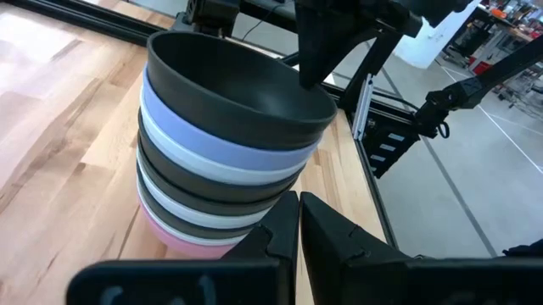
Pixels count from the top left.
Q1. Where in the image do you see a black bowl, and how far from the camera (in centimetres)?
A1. [237, 85], 26.5 cm

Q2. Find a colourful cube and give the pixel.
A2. I don't see any colourful cube in this image.

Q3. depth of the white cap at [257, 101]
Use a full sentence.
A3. I can't find the white cap in this picture.

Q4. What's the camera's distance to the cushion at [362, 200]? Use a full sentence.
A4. I can't find the cushion in this picture.

